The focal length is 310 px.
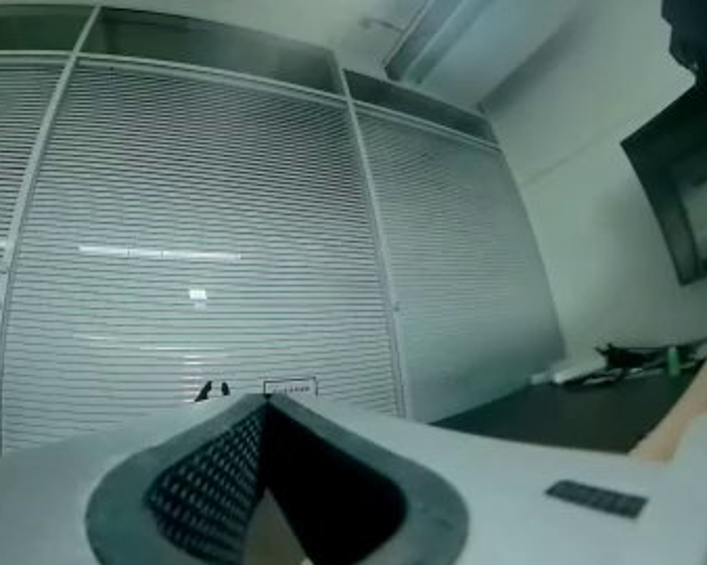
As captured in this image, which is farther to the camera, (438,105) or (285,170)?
(438,105)

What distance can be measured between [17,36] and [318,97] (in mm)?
1513

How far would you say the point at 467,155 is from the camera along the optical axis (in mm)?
1897

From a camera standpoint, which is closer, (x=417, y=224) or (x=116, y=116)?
(x=116, y=116)

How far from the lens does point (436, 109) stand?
192.6 cm

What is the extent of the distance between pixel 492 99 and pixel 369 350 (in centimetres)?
218.5

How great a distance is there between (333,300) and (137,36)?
1490 mm

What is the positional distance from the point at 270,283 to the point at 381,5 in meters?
2.269

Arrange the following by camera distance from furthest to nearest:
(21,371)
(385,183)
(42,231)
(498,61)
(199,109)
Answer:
(498,61)
(385,183)
(199,109)
(42,231)
(21,371)

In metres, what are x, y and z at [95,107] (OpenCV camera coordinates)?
(-0.919, -0.637, 0.784)

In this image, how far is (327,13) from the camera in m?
1.690

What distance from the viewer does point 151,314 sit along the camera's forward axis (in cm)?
78.8

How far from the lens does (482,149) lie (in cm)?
202.9

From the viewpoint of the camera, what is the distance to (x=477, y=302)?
5.090 ft

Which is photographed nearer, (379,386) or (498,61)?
(379,386)

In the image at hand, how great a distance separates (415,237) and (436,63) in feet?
3.997

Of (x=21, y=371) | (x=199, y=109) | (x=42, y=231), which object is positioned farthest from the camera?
(x=199, y=109)

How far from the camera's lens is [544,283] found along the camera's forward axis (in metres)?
1.965

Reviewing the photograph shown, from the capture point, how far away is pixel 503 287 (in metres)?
1.698

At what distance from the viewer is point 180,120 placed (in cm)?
97.0

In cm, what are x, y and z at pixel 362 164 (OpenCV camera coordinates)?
(5.7, -52.8, 138.1)

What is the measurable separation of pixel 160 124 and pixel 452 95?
6.403 ft

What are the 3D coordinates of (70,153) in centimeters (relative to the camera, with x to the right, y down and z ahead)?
(-92.3, -41.7, 71.3)
